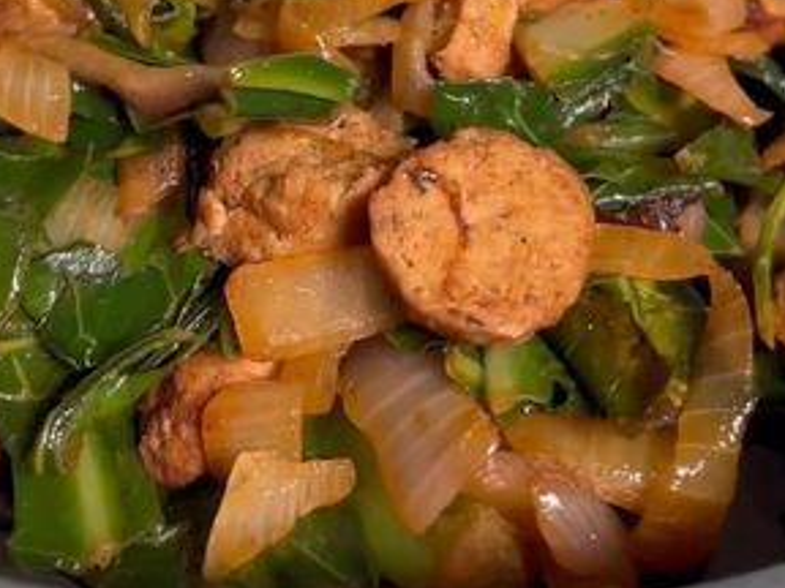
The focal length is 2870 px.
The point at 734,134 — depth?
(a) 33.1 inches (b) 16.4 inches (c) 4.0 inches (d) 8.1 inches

(b)

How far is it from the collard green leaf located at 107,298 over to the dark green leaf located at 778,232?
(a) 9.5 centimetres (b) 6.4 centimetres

(a)

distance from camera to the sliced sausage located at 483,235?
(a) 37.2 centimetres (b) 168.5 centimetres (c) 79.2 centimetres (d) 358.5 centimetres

(a)

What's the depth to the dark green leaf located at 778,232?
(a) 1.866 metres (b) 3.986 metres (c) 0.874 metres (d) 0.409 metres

(d)

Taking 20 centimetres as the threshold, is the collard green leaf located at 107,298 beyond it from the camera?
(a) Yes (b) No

(a)

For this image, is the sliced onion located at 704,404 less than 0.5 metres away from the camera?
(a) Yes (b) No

(a)

